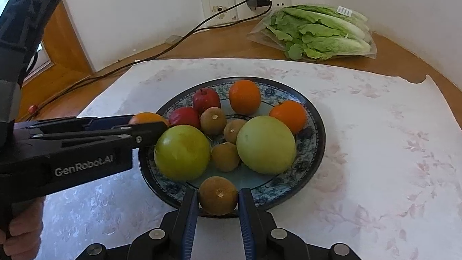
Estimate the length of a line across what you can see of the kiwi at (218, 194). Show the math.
Physical size ≈ 2.3 cm
Endpoints: (218, 176), (218, 215)
Size in the image = 215 - 176 = 39 px
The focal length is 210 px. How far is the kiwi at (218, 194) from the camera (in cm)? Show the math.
Distance = focal length * physical size / size in the image = 210 * 2.3 / 39 = 12.4 cm
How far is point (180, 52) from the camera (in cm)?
41.8
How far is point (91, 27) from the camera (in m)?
0.395
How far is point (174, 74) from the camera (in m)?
0.334
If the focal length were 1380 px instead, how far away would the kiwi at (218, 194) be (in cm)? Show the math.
Distance = focal length * physical size / size in the image = 1380 * 2.3 / 39 = 81.4 cm
